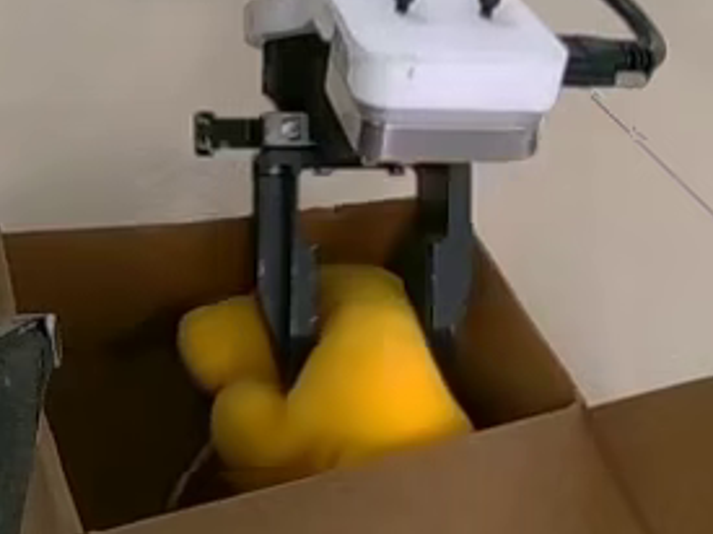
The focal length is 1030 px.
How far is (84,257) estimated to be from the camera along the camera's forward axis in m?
0.281

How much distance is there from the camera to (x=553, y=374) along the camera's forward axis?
298 mm

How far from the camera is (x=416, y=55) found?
0.715 ft

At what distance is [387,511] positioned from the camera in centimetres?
24.4

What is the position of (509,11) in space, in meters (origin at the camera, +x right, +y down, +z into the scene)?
(0.036, -0.061, 0.242)

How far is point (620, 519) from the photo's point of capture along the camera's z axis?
269mm

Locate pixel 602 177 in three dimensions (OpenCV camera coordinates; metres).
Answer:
(0.116, -0.043, 0.480)

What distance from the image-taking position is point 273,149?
0.275 metres

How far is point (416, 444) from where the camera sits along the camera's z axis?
26.6 cm

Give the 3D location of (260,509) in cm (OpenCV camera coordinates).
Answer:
(-2.2, 5.4, 23.1)

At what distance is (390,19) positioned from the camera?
0.759 ft

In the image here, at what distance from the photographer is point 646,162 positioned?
0.498 metres
